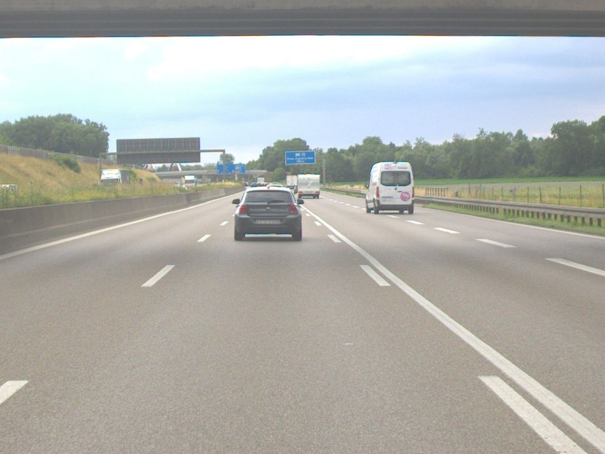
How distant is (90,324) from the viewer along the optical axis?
17.7 meters

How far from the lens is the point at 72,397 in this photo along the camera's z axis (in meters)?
11.6

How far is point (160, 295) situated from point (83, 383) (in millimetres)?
9987

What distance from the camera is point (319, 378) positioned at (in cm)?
1287

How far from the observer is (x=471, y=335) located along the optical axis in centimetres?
1644

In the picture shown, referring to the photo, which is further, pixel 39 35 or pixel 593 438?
pixel 39 35

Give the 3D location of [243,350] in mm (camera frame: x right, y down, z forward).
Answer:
(-532, 1106, 14943)

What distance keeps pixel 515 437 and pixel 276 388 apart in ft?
8.97

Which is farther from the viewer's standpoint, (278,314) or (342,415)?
(278,314)

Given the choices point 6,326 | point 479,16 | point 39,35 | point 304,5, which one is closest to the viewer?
point 6,326

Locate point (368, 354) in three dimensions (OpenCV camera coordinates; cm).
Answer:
(58, 111, 1463)

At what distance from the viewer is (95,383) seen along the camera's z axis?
41.3ft

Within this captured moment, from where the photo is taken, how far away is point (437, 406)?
36.7ft

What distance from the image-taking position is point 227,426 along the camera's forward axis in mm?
10328

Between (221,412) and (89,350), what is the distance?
4.30m

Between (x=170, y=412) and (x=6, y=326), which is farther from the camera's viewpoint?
(x=6, y=326)

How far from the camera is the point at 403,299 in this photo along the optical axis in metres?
21.5

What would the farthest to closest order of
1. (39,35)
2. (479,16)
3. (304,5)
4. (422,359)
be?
1. (39,35)
2. (479,16)
3. (304,5)
4. (422,359)

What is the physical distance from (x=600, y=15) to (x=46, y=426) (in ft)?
87.6

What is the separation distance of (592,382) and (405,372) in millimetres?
1541

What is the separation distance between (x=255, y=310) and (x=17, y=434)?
9600 millimetres

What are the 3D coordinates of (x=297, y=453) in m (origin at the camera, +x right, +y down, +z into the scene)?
(-0.03, 1.24, 9.15)

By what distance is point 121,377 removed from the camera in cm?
1289
